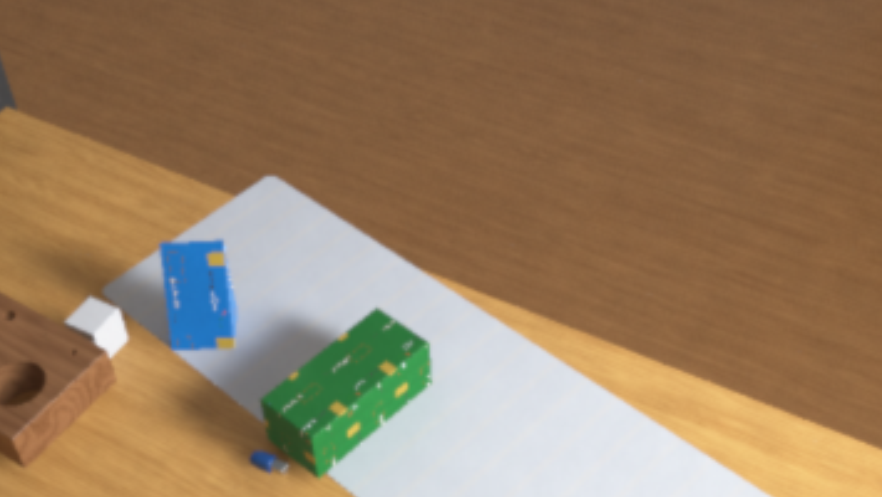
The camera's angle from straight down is 46°.
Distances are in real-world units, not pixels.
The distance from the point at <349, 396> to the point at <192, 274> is 18.6 cm.
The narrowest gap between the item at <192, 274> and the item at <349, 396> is 9.4 cm.
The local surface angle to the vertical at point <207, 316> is 26°.
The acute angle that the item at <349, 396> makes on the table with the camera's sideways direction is 47°.
